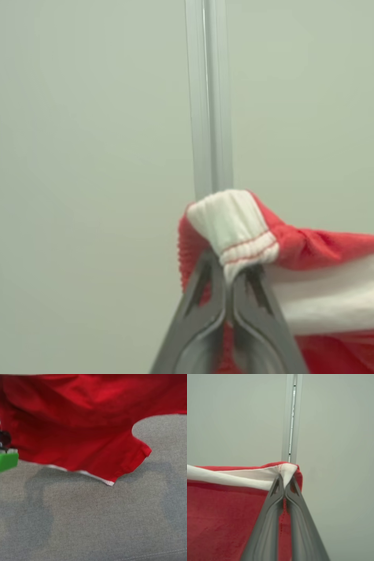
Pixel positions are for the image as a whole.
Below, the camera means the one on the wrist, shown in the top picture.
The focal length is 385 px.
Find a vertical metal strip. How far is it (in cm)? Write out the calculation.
Position in the image: (216, 80)
Edges: (190, 82), (228, 80)
Span in pixels = sqrt((228 - 190)^2 + (82 - 80)^2) = 38 px
Real span: about 6.8 cm
Depth = focal length * real span / span in pixels = 385 * 6.8 / 38 = 68.9 cm
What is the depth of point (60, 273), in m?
0.582
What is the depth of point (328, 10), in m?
0.729
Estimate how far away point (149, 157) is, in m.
0.622
